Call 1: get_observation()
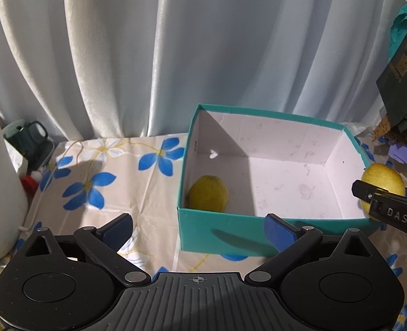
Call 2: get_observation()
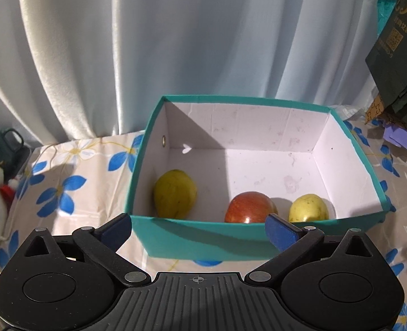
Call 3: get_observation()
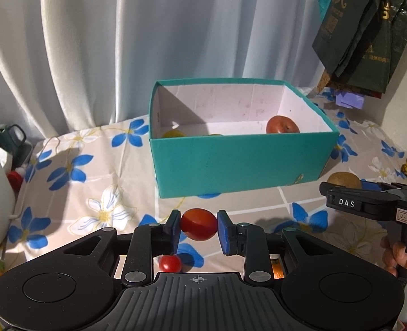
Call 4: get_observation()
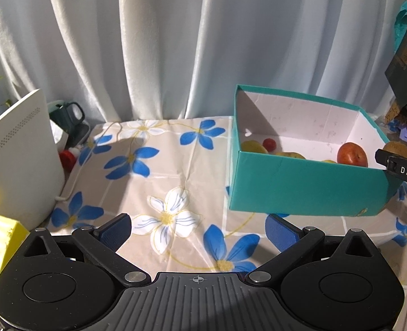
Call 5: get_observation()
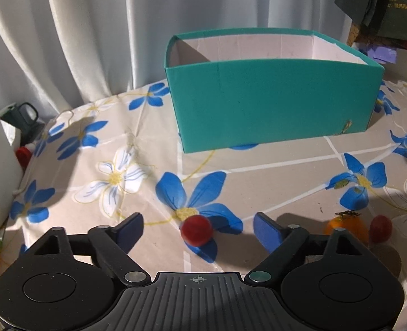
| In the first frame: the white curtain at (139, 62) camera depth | 322 mm |
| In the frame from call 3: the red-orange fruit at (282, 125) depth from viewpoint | 384 mm |
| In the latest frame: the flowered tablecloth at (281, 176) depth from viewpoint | 218 mm |
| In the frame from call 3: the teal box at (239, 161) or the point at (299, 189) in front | the teal box at (239, 161) |
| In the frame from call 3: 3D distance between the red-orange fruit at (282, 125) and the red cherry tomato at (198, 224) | 316 mm |
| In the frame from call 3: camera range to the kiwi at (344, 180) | 244 mm |
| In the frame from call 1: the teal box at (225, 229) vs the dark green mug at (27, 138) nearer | the teal box |
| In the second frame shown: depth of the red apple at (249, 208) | 230 mm |
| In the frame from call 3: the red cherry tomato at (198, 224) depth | 135 mm |
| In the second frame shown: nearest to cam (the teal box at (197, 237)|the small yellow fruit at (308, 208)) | the teal box |
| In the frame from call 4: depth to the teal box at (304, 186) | 248 mm |
